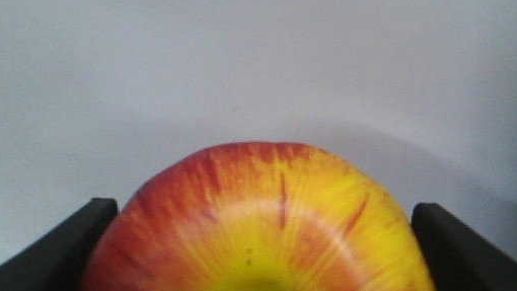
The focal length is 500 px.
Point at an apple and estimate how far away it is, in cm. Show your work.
Position in the image: (261, 255)
Edge pixels: (91, 256), (422, 256)
Span in the image = 422 - 91 = 331 px
Physical span ≈ 6.1 cm
Depth = focal length × physical span / span in the image = 500 × 6.1 / 331 = 9.2 cm
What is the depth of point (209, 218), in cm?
9.0
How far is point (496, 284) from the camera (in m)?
0.08
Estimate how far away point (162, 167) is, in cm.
16.9
